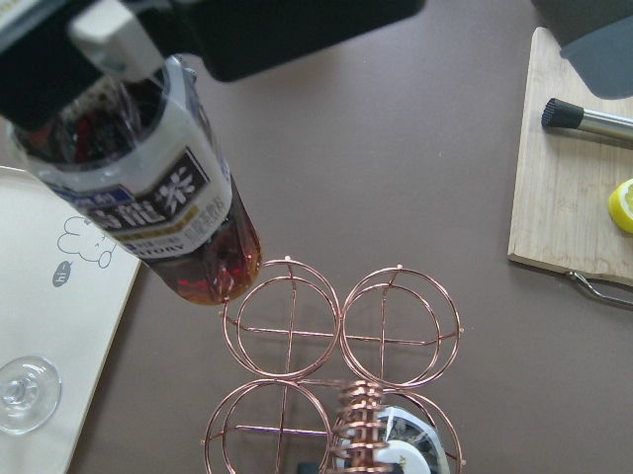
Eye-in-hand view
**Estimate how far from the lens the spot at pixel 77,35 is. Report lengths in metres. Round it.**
0.11

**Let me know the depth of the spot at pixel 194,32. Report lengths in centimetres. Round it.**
11

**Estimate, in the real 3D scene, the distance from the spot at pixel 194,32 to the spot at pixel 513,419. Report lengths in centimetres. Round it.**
44

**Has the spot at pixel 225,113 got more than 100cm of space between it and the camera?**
No.

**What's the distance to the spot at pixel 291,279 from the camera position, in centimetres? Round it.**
48

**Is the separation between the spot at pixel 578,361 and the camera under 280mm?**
No.

